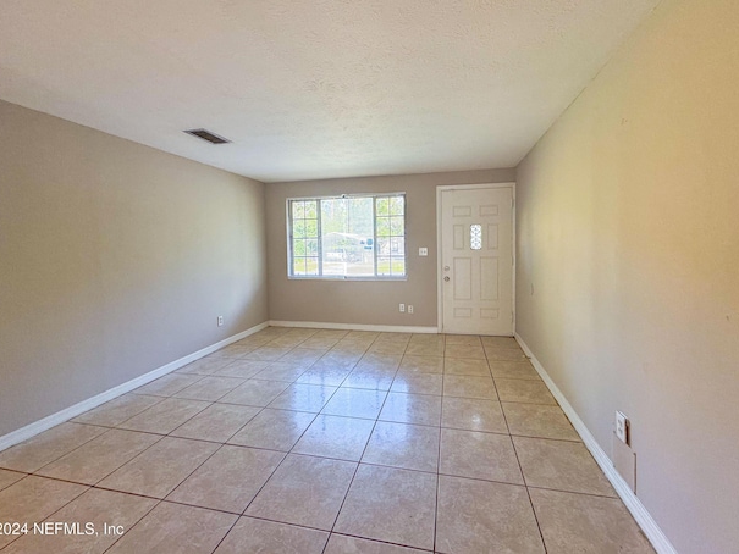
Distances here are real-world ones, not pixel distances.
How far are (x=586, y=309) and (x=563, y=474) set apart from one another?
0.99 m

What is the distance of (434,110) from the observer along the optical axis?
2539 mm

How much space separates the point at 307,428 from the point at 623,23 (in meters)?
2.93

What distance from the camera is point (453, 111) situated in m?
2.57

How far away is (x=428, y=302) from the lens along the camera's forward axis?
15.9ft

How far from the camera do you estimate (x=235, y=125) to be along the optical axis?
2.79m

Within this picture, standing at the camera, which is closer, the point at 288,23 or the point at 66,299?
the point at 288,23

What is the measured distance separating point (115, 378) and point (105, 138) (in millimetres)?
2125

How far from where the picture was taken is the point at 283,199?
5286 millimetres

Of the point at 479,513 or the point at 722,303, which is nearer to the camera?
the point at 722,303

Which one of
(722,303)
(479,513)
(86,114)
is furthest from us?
(86,114)

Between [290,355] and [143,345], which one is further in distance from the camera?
[290,355]

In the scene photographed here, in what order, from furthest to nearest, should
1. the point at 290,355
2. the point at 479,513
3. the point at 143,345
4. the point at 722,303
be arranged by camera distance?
the point at 290,355
the point at 143,345
the point at 479,513
the point at 722,303

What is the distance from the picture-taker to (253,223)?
5.07 meters

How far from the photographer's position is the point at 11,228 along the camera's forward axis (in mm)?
2296

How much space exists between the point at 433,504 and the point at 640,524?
3.04 feet

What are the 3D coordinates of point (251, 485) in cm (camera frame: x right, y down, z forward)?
(-66, 116, 186)

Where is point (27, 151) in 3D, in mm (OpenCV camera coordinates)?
(-2423, -886, 2386)

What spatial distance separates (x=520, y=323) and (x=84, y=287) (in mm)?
4554

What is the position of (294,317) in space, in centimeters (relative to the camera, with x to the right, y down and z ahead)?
(-121, 66, 541)

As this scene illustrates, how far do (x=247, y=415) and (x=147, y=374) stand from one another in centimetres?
144

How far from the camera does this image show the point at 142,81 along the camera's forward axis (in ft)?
6.74

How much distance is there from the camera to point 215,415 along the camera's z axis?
104 inches
